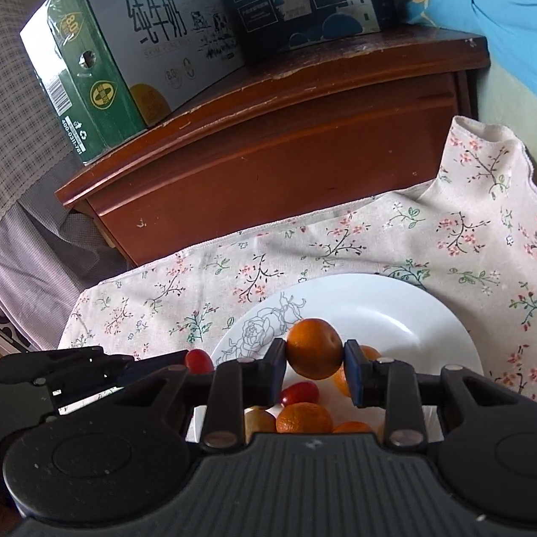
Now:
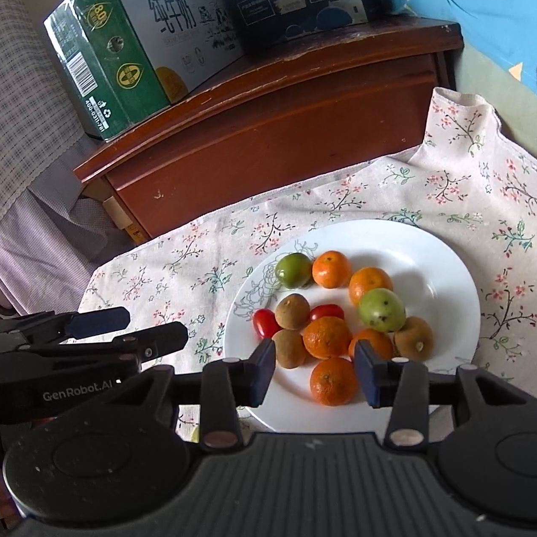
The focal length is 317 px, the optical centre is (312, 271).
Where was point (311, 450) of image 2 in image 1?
on the gripper
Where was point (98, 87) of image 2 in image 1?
[73, 106]
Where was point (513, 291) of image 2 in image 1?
[526, 375]
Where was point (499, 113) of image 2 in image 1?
[531, 153]
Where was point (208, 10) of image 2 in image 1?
[203, 16]
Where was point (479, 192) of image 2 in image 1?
[498, 242]
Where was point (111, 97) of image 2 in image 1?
[86, 118]
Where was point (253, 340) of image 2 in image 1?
hidden
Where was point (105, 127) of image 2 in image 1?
[82, 150]
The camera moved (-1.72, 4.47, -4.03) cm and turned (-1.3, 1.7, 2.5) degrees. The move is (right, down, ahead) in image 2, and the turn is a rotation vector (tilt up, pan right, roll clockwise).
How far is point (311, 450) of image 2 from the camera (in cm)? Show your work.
Same point in image 1: it moves with the camera, so can't triangulate
Estimated depth: about 5.3 cm
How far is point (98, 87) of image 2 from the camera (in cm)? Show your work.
Same point in image 1: (73, 106)
Lens distortion: too large to triangulate
Estimated depth: about 24.9 cm
